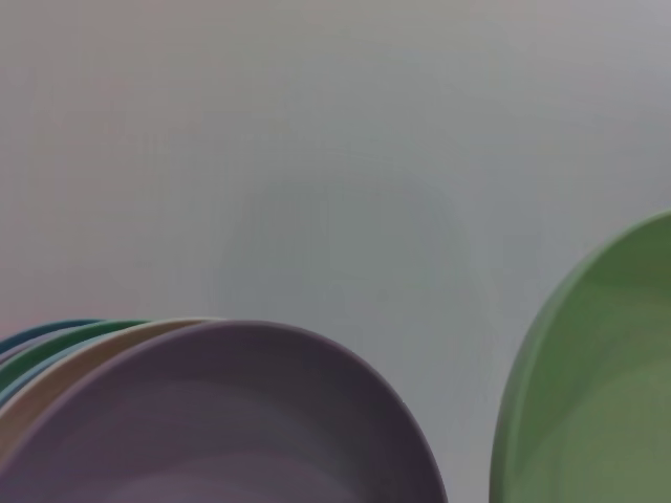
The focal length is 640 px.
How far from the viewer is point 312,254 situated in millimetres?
428

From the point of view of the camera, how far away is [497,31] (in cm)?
50.4

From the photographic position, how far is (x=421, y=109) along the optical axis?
47.2cm

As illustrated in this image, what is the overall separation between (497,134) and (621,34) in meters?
0.161

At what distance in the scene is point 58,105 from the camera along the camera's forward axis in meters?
0.379

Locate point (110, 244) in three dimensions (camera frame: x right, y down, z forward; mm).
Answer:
(-130, -6, 385)

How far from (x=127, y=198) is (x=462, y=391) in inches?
10.24

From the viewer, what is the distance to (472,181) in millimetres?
477

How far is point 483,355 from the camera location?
46.0cm

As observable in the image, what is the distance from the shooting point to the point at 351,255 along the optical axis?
1.435 feet

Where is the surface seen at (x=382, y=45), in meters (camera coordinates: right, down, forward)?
(0.039, -0.153, 0.468)

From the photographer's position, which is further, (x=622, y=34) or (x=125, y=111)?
(x=622, y=34)

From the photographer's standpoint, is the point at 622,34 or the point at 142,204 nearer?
the point at 142,204

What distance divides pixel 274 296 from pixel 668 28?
430 mm

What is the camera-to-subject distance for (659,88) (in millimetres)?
551

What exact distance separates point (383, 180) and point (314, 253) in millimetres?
75

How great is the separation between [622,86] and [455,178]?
0.184 m

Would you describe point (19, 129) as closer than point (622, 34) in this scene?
Yes

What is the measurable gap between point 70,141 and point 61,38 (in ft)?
0.203

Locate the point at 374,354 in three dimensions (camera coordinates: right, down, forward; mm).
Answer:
(31, 68, 432)

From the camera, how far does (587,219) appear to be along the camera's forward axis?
506 millimetres
